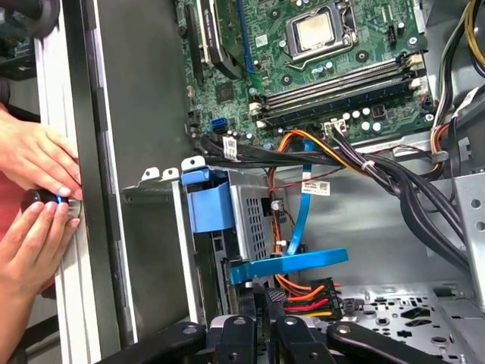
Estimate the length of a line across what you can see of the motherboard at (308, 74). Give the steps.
True size ≈ 25.5 cm
Edges: (186, 74), (425, 74)
Apparent size = 425 − 186 = 239 px
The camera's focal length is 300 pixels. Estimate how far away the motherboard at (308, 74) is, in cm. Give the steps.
Depth = focal length × true size ÷ apparent size = 300 × 25.5 ÷ 239 = 32.0 cm
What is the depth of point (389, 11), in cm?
28.3
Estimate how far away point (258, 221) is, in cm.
22.8
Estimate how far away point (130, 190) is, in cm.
22.0
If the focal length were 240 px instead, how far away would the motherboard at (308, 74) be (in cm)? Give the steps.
Depth = focal length × true size ÷ apparent size = 240 × 25.5 ÷ 239 = 25.6 cm
